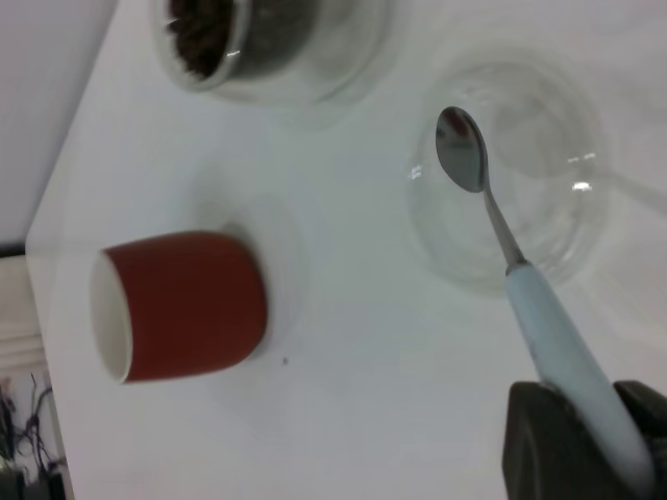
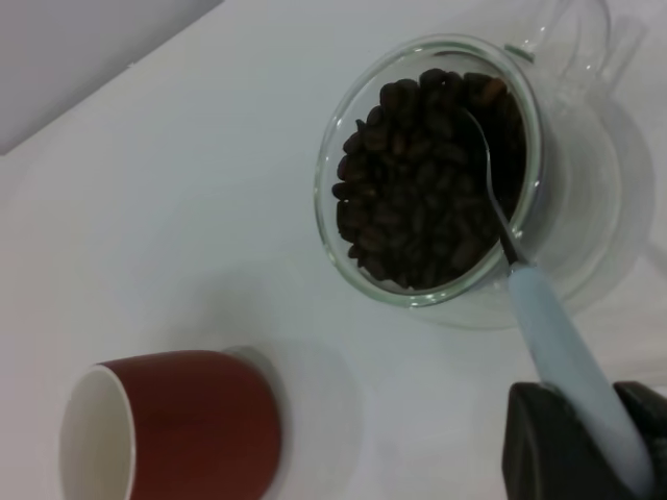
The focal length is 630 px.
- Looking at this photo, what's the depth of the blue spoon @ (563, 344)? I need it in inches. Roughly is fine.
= 5
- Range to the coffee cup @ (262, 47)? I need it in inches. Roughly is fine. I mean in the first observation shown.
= 10
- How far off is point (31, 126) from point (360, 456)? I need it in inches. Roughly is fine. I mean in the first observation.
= 21
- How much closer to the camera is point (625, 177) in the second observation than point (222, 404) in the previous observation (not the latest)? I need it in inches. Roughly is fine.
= 9
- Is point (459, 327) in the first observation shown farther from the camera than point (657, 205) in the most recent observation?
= yes
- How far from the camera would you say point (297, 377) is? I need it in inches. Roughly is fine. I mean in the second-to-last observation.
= 15
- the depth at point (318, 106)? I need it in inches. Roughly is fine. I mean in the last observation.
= 14
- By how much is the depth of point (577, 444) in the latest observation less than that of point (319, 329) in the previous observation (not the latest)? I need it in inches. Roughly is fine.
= 10
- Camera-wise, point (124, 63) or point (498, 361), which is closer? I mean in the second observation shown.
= point (498, 361)
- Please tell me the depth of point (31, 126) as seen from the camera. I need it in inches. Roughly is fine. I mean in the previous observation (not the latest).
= 26
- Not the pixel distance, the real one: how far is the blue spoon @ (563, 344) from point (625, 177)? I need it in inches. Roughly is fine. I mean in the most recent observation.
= 5
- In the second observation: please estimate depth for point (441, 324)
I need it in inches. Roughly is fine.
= 11
